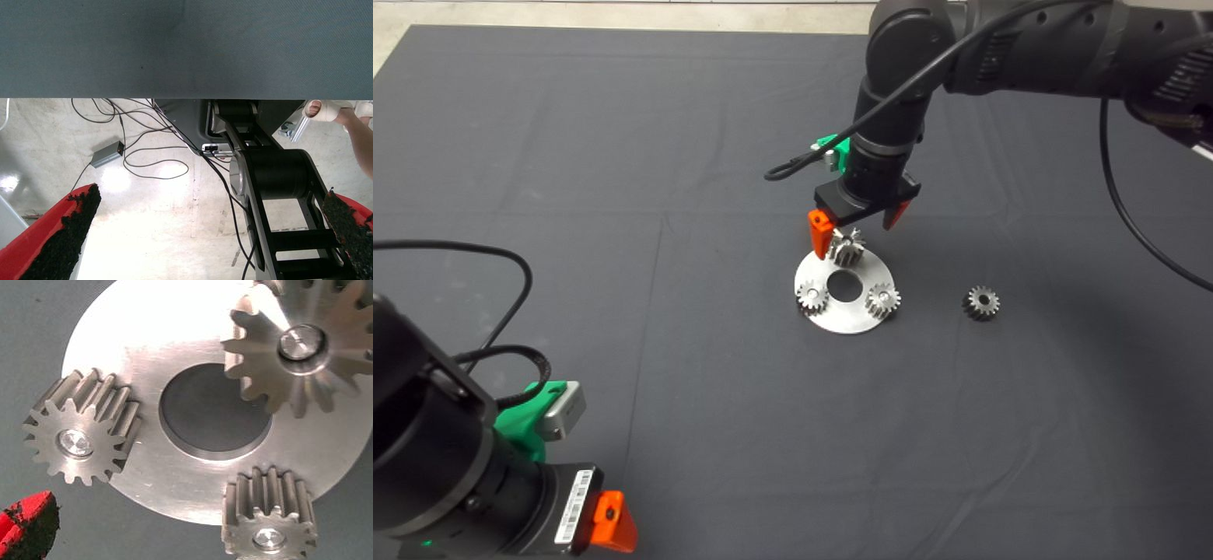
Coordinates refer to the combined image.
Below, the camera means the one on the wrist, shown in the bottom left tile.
The larger gear near [305, 343] and the point at [156, 534] are 15 cm apart.
The plate near [135, 316] and the point at [201, 511] are 10 cm apart.
The point at [99, 525] and the point at [29, 431] are 10 cm apart.
